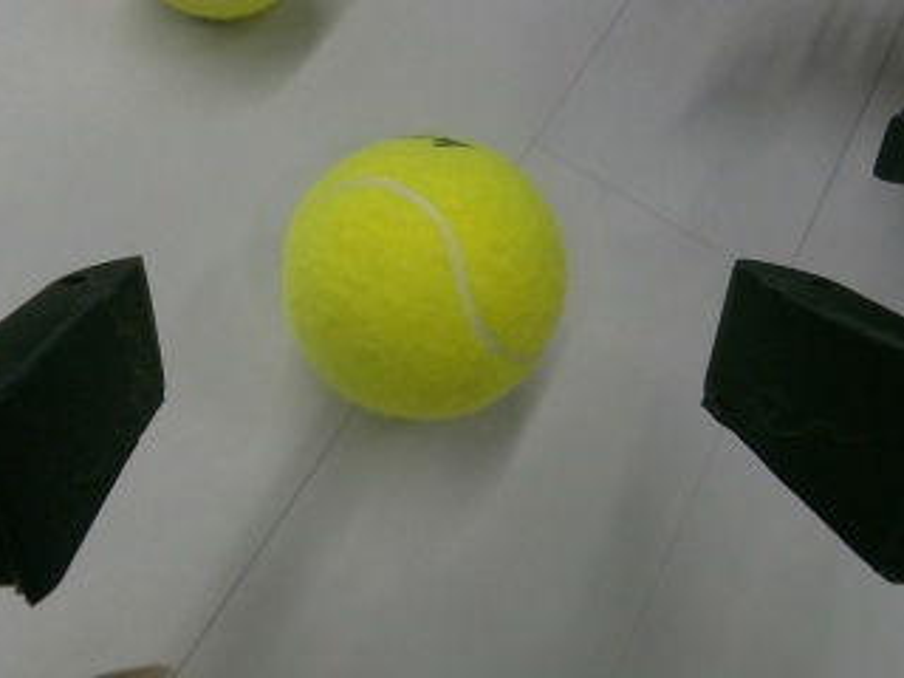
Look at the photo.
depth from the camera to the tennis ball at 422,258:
0.12 metres
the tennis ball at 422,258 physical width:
0.06 metres
